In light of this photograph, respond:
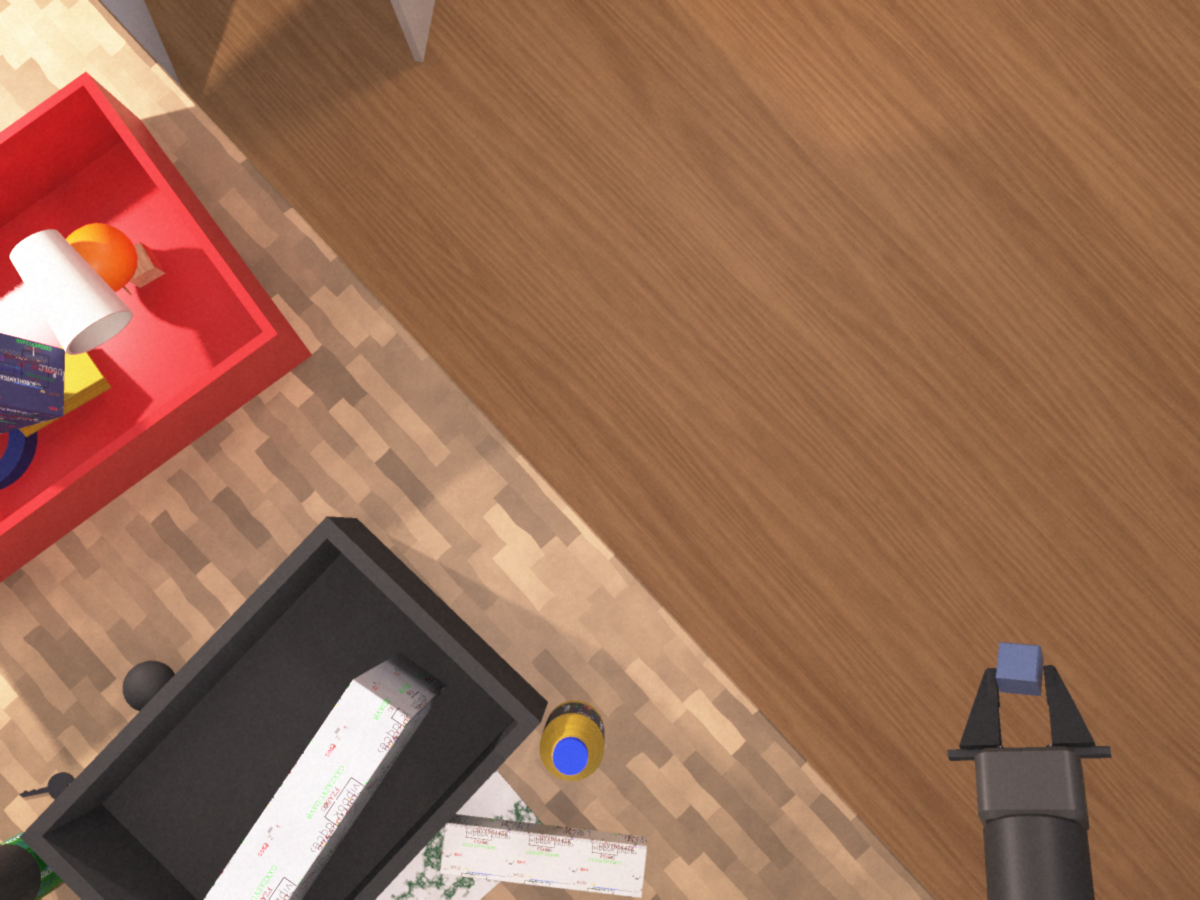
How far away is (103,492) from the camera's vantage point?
1.08m

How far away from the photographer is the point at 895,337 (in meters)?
1.90

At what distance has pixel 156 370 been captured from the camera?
3.700ft

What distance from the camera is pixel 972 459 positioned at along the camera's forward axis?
188.8cm

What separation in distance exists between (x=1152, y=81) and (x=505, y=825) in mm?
1661

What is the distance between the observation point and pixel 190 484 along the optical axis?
112.2 cm

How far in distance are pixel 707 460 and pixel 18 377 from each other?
1.15 meters

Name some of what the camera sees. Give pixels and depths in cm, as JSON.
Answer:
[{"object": "key", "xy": [52, 786], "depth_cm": 109.9}, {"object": "block", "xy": [1020, 668], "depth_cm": 85.6}]

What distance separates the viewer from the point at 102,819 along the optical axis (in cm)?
107.6

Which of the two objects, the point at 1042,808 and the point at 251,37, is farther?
the point at 251,37

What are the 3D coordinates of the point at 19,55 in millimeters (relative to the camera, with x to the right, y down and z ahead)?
(-590, -401, 1155)

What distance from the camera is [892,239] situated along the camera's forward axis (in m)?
1.92

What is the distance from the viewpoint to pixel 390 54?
6.384ft

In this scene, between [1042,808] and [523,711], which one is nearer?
[1042,808]

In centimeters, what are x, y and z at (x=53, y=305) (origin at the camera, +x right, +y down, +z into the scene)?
(-47.6, -12.6, 98.9)

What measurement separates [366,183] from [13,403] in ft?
3.47

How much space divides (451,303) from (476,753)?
0.99 metres
